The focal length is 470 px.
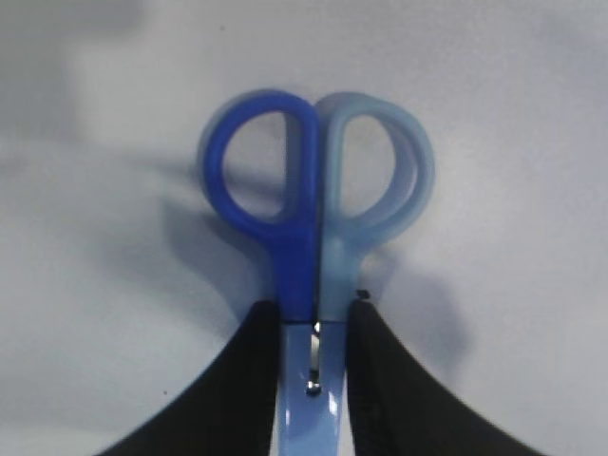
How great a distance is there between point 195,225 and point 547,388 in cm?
10.7

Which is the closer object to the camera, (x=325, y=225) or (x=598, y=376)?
(x=325, y=225)

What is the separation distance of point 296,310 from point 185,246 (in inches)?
1.20

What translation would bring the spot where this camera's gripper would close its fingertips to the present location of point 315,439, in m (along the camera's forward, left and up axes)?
(0.000, -0.001, -0.026)

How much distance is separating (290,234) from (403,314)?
0.126 feet

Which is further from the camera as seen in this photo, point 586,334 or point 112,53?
point 586,334

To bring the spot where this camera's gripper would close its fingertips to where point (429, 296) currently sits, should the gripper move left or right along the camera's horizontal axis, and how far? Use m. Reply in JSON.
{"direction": "right", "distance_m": 0.030}

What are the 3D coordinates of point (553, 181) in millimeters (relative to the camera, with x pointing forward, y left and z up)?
(116, -61, 8)

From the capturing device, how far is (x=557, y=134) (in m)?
0.113

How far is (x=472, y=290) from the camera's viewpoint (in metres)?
0.122

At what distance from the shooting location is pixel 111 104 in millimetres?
101

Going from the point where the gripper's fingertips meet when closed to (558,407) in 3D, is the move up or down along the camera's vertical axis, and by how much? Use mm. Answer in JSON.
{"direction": "down", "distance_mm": 23}

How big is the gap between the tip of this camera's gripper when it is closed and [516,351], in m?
0.056

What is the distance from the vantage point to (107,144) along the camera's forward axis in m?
0.103

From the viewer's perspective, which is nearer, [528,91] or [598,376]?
[528,91]

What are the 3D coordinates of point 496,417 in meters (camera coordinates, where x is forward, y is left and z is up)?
(0.133, -0.054, -0.058)

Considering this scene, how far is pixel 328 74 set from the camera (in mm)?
104

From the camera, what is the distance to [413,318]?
0.400 ft

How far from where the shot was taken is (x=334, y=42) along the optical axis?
10.2 cm

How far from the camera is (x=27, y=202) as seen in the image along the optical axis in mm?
104

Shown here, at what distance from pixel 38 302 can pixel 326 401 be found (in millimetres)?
73

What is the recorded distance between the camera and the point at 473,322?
124 millimetres

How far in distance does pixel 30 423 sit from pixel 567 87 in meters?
0.154

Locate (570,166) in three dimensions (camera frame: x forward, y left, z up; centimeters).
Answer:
(11.6, -6.5, 1.1)

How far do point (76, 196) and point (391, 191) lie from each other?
72 millimetres
